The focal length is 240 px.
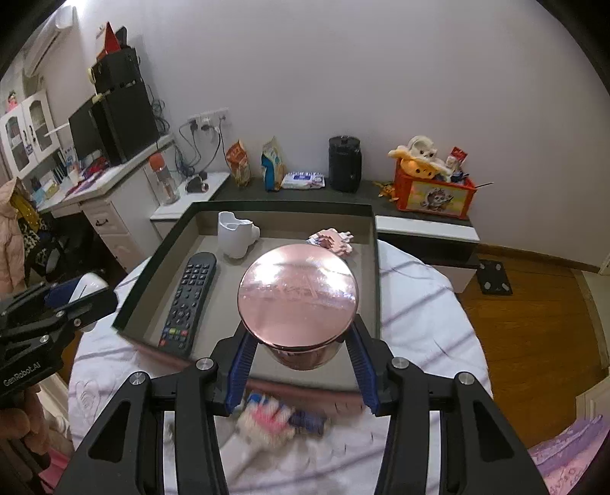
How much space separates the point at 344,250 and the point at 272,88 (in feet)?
2.99

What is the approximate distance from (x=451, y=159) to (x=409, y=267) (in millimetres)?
869

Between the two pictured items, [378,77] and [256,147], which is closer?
[378,77]

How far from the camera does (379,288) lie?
0.681 ft

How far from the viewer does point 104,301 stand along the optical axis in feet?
0.38

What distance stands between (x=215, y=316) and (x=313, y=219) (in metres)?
0.18

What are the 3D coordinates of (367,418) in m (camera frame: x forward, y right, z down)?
(0.176, 0.062, 0.146)

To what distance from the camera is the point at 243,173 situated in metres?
1.06

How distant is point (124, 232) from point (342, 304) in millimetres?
1121

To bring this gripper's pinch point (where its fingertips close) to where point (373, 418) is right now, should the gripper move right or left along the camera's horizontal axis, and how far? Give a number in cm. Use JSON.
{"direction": "right", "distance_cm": 6.6}

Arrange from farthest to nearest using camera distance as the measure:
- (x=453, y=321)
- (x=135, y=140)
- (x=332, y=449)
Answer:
(x=135, y=140)
(x=453, y=321)
(x=332, y=449)

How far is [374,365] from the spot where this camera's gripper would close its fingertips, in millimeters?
60

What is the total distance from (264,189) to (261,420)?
3.322 feet

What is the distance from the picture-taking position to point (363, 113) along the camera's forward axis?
2.709ft

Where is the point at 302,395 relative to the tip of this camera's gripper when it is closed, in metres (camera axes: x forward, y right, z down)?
(0.039, 0.000, 0.072)

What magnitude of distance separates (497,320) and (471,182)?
2.372 ft

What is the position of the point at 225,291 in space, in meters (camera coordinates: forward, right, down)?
(0.288, -0.096, 0.039)

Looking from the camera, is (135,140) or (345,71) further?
(135,140)

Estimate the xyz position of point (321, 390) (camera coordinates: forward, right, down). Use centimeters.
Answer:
(15.5, 1.5, 9.6)

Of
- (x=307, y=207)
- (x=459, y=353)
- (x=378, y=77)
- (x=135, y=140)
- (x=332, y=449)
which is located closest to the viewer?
(x=332, y=449)

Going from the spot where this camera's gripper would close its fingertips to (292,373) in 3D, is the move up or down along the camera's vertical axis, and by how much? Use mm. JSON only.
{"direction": "down", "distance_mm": 74}

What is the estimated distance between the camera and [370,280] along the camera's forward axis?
261mm

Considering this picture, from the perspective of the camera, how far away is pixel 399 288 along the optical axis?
270mm

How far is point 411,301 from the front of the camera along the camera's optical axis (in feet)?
0.83

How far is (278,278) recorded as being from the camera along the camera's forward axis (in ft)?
0.30

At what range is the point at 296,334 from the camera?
0.255 ft

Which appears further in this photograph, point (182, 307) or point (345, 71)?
point (345, 71)
